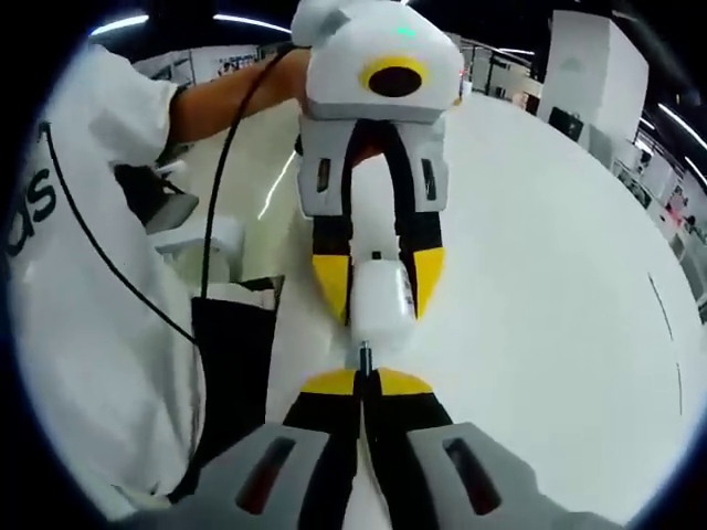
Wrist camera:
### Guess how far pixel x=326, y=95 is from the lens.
8.3 centimetres

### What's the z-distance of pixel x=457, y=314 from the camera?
15.9 centimetres

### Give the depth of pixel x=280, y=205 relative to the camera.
151.3 centimetres

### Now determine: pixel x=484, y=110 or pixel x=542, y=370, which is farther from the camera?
Pixel x=484, y=110

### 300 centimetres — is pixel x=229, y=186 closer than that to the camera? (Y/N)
Y

